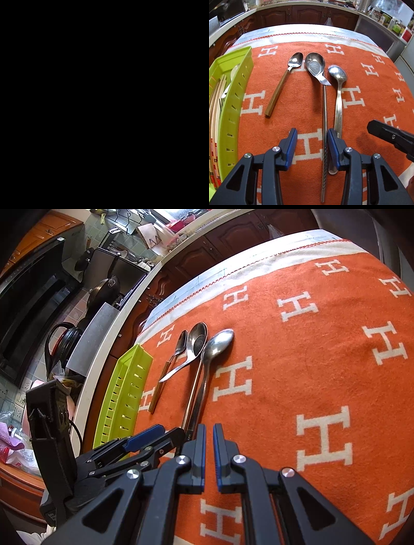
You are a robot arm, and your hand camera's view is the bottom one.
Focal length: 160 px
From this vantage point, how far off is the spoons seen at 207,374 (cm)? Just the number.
18.5

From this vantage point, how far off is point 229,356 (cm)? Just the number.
18.3

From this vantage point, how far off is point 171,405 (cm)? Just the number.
21.7

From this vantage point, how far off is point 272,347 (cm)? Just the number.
15.1

